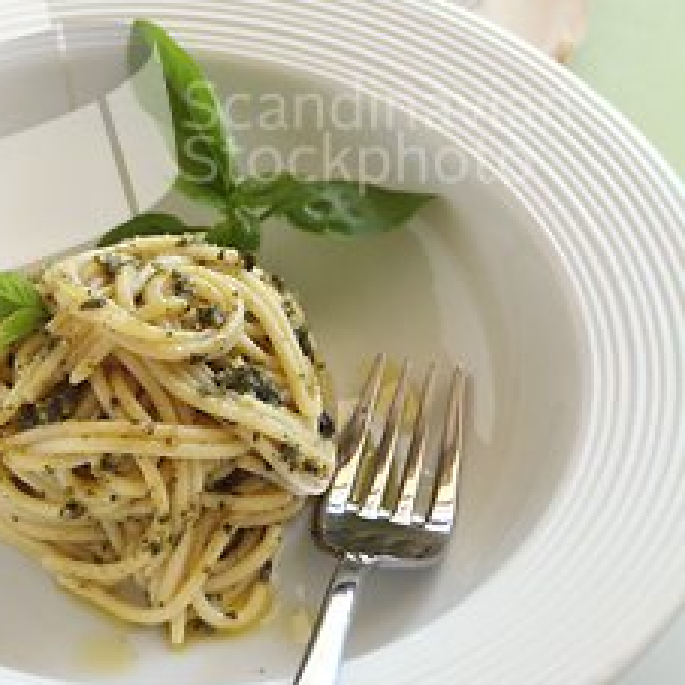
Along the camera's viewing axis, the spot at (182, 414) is 48.2 cm out.
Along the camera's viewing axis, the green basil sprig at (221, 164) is 50.4 cm out.
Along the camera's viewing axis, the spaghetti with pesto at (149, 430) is 47.3 cm out.
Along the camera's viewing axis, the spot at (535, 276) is 48.1 cm out.
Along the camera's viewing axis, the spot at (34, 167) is 53.0 cm out.
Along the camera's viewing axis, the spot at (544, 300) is 47.8 cm out.
